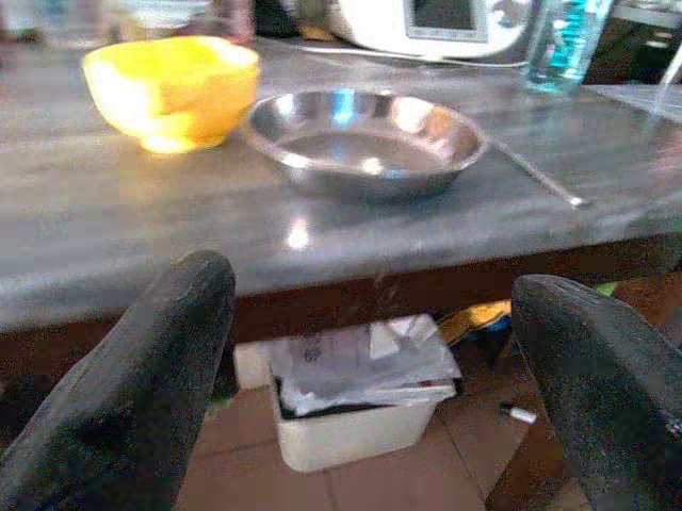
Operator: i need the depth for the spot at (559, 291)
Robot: About 89 mm.
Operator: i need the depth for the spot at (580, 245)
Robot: About 273 mm.
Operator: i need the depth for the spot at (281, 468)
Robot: About 859 mm.
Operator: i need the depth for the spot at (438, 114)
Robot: About 333 mm.
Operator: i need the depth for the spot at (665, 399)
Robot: About 60 mm.
